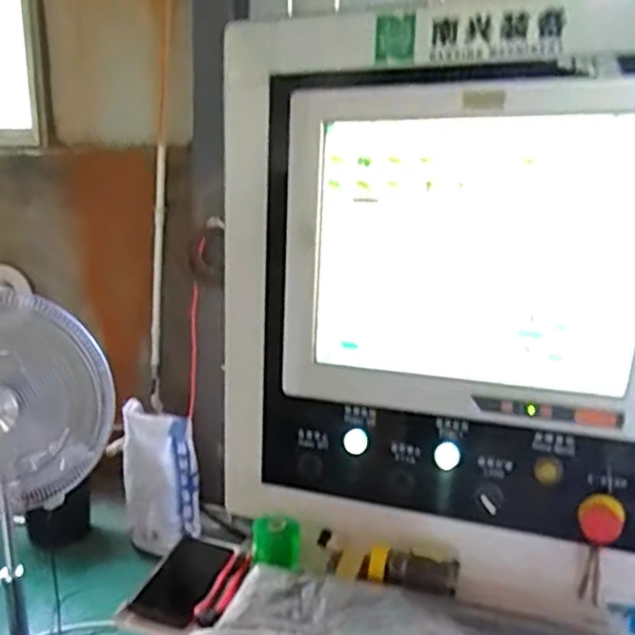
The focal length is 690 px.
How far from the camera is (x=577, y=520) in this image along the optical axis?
783 millimetres

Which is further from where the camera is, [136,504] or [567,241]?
[136,504]

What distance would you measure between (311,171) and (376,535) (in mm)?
448

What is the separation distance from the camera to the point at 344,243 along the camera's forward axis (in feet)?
2.818

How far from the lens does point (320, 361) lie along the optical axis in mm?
874

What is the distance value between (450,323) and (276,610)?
15.08 inches

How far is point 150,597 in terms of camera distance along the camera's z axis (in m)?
0.742

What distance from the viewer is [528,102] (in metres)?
0.767

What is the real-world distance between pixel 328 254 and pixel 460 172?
0.566ft

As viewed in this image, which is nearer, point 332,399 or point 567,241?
point 567,241

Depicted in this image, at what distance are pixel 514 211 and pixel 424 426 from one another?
0.258 m

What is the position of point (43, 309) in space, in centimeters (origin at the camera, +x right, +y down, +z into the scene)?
(-58.5, -1.4, 142.7)

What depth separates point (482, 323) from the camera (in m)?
0.815

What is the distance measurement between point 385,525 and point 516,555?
15.4 cm

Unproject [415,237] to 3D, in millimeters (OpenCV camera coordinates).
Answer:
(106, -85, 833)

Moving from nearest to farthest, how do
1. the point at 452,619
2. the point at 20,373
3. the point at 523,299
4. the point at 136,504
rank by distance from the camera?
the point at 452,619 → the point at 523,299 → the point at 20,373 → the point at 136,504

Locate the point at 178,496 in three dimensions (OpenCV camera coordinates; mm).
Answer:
(-570, 733, 2698)

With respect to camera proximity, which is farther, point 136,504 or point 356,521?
point 136,504

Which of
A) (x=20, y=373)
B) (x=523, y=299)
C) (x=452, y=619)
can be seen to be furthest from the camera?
(x=20, y=373)

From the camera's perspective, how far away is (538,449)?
806mm

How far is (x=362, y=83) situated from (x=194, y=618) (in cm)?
62.5

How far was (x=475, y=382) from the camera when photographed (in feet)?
2.673

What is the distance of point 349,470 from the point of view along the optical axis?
873mm
